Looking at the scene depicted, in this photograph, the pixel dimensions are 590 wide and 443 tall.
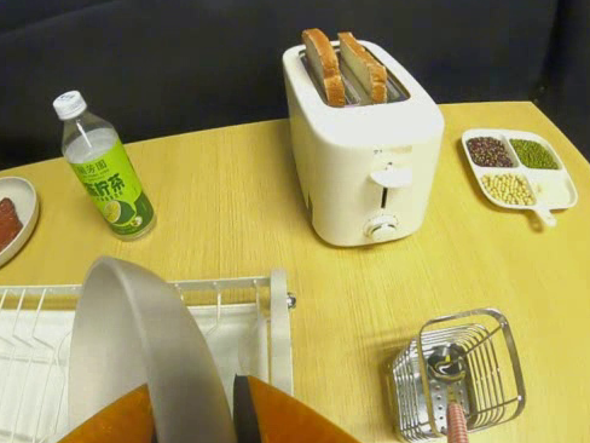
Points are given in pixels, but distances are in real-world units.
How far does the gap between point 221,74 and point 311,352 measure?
0.473 metres

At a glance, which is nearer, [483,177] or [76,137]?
[76,137]

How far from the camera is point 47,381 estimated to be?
30.5 centimetres

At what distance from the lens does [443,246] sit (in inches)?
16.78

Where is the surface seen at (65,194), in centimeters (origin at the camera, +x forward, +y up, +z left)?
(50.7, 4.8, 33.0)

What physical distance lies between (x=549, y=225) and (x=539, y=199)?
0.048m

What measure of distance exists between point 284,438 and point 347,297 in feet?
0.976

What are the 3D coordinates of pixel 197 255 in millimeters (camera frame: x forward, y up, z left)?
(431, -44, 108)

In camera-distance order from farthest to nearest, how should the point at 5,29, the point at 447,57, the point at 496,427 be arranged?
the point at 447,57 > the point at 5,29 > the point at 496,427

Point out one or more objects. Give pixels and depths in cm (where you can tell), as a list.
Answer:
- white toaster [364, 145]: 31.5 cm
- wooden table [574, 310]
- small wire basket [460, 373]
- grey plate [151, 345]
- green label [104, 166]: 35.1 cm

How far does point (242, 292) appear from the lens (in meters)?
0.387

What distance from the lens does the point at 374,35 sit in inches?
22.69

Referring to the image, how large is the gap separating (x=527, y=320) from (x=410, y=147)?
0.792 ft

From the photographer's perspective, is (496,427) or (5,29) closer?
(496,427)

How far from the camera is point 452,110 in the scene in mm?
609

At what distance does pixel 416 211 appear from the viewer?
0.392 metres

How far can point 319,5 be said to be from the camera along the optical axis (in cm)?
51.6

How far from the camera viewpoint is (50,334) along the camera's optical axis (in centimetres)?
34.0
